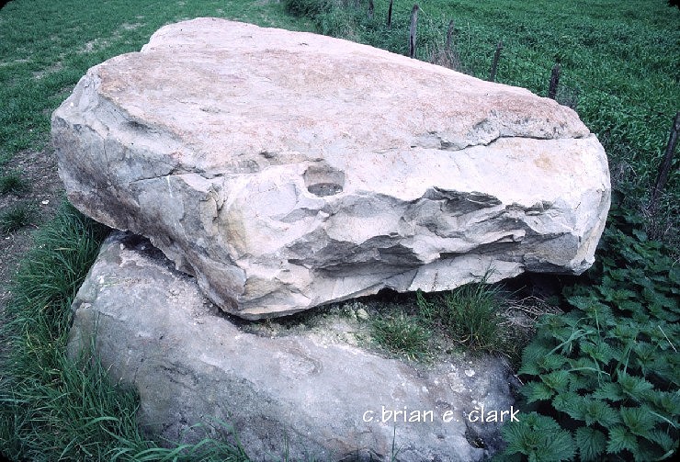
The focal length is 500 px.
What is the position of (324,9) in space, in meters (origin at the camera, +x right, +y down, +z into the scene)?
(-0.38, -5.61, 12.78)

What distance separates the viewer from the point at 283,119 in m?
2.88

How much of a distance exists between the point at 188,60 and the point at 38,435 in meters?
2.59

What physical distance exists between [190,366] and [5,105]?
5695 mm

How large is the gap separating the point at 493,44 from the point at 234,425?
8061 millimetres

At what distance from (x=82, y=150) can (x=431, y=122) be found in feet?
6.89

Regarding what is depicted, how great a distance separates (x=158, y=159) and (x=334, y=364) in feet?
4.65

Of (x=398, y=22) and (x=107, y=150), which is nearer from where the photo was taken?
(x=107, y=150)

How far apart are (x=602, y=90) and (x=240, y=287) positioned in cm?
635

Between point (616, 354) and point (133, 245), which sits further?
point (133, 245)

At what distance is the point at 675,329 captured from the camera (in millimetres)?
2678

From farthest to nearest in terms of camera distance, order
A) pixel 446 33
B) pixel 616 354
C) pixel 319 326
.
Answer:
pixel 446 33 → pixel 319 326 → pixel 616 354

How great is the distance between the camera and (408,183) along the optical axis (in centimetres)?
270

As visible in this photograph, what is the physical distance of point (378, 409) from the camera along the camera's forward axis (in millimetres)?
2492

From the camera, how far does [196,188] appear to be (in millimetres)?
2498

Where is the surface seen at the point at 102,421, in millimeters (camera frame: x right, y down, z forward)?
(-1185, 949, 2520)

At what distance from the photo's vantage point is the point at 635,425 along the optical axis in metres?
2.03

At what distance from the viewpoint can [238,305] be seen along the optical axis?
102 inches

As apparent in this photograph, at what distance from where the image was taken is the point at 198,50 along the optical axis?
409 centimetres

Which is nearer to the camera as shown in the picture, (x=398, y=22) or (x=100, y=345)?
(x=100, y=345)

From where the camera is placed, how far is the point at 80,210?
130 inches

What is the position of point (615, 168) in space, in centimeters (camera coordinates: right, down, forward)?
(236, -54, 433)

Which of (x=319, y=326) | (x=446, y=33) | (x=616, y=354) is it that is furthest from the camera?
(x=446, y=33)
